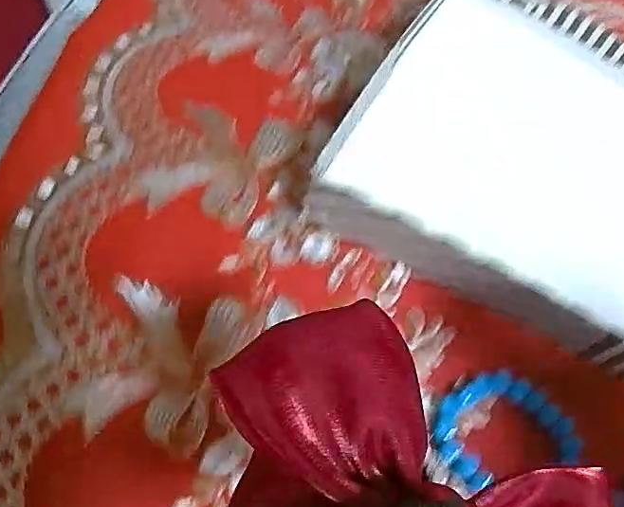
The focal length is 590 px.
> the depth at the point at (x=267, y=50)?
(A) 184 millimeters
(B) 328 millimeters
(B)
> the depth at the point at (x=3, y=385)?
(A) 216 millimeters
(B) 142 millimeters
(A)
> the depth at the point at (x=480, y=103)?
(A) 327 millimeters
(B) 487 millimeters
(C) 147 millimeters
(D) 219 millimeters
(A)
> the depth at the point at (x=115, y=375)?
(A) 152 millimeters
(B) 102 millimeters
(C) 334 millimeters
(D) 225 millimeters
(D)
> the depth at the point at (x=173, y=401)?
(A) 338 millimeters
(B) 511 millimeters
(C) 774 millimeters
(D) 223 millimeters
(D)
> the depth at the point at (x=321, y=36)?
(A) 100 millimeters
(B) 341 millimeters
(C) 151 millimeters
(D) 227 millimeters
(B)
